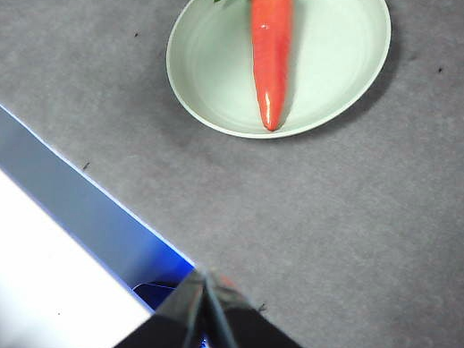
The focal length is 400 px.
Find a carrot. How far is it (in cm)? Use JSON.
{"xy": [270, 49], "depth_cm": 34.9}
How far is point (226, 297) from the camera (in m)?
0.11
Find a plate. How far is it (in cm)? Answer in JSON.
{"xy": [207, 72], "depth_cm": 40.0}
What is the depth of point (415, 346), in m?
0.28
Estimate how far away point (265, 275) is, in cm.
32.0
